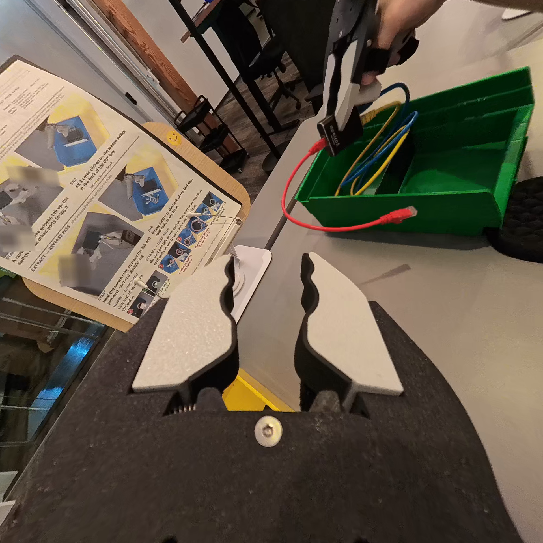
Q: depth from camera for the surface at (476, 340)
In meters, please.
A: 0.274 m
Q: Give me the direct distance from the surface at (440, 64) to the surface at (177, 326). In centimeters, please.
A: 88.0 cm
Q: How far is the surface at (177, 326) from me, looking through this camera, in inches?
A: 3.1 in
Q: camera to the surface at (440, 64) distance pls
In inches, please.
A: 23.0 in
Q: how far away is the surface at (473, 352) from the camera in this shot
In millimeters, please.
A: 271 mm
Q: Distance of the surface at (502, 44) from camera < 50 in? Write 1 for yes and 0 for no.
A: 1
